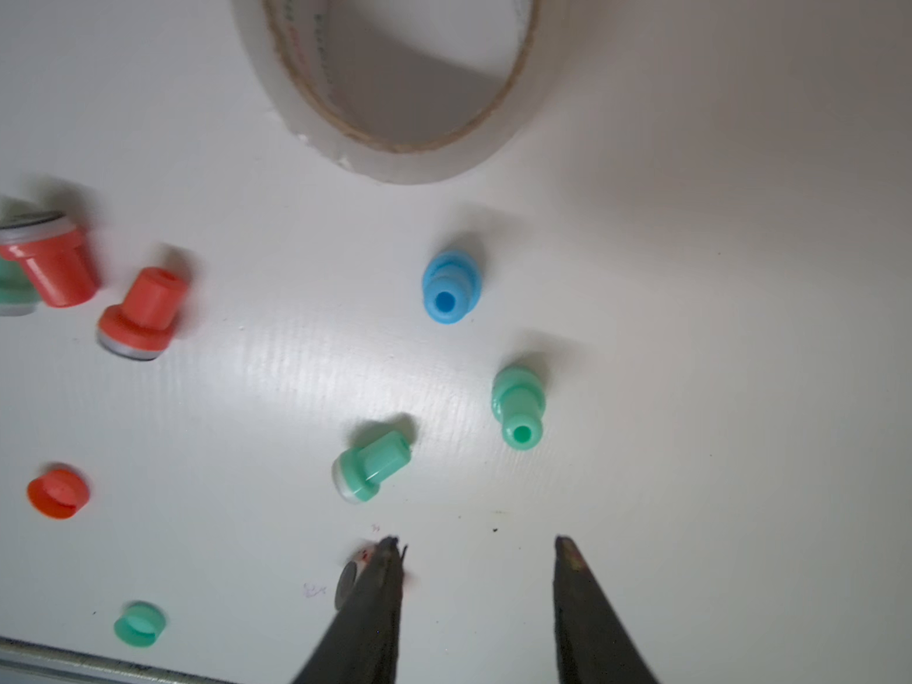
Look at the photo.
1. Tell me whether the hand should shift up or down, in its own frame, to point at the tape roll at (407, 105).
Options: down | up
up
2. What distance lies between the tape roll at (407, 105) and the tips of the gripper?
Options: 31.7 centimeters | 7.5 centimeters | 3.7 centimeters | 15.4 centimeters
15.4 centimeters
